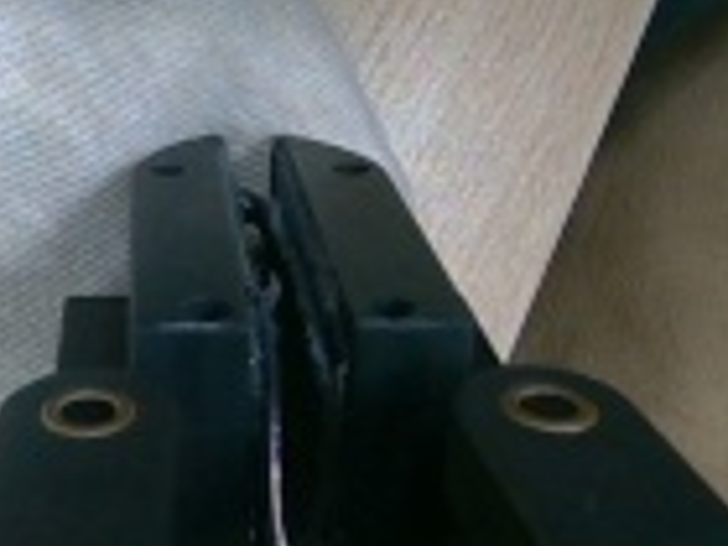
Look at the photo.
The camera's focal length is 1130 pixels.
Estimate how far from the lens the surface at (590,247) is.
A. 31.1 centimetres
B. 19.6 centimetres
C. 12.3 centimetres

B

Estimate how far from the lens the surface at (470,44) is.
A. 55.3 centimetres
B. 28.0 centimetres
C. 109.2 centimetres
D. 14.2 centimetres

D

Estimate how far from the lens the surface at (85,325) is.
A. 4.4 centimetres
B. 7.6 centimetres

B

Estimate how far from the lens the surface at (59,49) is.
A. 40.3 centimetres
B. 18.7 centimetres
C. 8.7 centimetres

C

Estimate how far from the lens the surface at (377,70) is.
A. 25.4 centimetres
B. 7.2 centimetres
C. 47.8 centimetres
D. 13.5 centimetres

D

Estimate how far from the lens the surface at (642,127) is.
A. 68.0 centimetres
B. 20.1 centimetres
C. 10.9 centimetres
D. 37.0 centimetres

B

